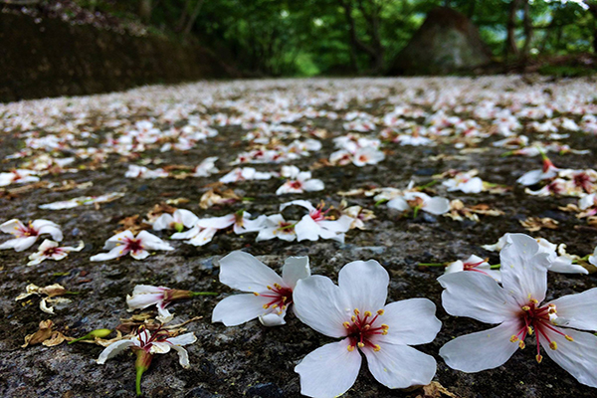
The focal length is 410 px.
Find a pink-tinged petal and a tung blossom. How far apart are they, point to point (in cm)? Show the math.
Pink-tinged petal: pixel (482, 348), depth ≈ 11.8 cm
Tung blossom: pixel (260, 289), depth ≈ 14.4 cm
Gap in the image plane ≈ 6.7 cm
Depth gap = 14.4 - 11.8 = 2.6 cm
Total distance = √(gap in the image plane² + depth gap²) = √(6.7² + 2.6²) = 7.2 cm
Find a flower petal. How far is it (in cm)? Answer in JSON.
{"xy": [477, 298], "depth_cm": 12.2}
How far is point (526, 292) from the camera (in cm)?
12.4
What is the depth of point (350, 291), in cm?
12.7
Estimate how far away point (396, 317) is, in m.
0.125
